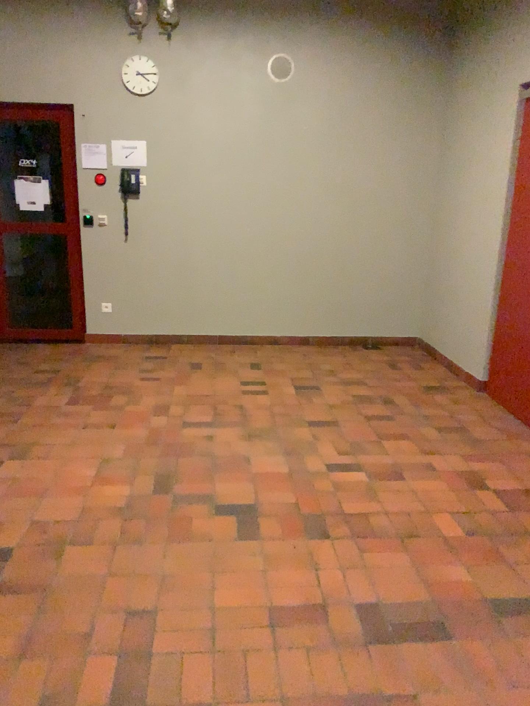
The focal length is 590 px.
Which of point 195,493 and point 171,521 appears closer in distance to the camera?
point 171,521

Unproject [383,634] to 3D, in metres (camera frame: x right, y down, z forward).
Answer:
(0.41, 0.99, 2.01)

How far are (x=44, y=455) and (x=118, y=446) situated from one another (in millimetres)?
401

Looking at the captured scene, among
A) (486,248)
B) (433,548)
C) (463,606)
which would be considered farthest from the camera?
(486,248)

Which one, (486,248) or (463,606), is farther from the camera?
(486,248)

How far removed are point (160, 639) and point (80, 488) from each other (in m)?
1.13

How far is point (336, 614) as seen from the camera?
6.88 feet

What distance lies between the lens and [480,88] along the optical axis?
456 centimetres

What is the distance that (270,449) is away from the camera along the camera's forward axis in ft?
11.2

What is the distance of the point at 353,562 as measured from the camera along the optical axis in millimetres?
2393

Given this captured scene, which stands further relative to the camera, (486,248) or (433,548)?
(486,248)

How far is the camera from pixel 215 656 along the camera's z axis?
6.21ft

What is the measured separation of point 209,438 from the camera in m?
3.53

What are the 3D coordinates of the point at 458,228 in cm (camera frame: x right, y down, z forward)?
(164, -98, 496)

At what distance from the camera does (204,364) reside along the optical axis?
495cm

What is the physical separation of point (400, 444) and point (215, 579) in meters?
1.64

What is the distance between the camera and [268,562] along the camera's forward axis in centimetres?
238

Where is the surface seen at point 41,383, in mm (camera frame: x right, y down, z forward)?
(-1650, 283, 4355)

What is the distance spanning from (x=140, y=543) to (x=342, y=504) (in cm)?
97

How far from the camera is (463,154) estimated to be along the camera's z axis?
4.89 m

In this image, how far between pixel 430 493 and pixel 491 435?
0.97 metres

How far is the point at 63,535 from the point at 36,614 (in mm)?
492

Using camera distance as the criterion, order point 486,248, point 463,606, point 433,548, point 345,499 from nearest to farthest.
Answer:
point 463,606, point 433,548, point 345,499, point 486,248
